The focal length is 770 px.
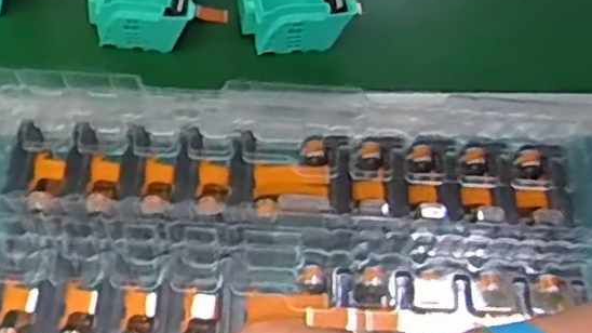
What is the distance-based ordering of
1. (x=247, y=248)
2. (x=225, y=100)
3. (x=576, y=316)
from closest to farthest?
1. (x=576, y=316)
2. (x=247, y=248)
3. (x=225, y=100)

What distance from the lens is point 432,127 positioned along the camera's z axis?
487 mm

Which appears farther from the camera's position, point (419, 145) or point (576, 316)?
point (419, 145)

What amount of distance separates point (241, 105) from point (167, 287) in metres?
0.12

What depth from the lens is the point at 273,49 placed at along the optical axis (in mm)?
577

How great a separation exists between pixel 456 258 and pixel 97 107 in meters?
0.23

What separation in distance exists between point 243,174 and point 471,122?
14.7 centimetres

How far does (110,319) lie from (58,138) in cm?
12.1

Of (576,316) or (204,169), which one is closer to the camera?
(576,316)

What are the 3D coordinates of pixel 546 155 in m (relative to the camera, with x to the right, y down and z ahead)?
(0.158, -0.007, 0.487)

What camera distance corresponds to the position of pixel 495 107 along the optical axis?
18.99 inches

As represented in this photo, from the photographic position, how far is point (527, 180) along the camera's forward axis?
476 millimetres

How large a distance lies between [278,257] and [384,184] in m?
0.08

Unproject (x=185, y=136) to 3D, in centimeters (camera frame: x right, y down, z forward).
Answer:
(-6.8, -1.8, 47.6)

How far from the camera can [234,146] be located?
47.8 cm

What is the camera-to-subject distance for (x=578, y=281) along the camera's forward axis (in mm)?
442

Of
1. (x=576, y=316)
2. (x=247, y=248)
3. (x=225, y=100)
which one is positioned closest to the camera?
(x=576, y=316)

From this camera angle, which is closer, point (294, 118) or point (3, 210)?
point (3, 210)

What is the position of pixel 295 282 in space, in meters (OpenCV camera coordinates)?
(0.000, 0.066, 0.439)

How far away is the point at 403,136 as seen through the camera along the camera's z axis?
48.7 centimetres

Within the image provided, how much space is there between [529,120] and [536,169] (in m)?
0.03

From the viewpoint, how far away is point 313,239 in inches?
17.34

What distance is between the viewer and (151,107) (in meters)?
0.48
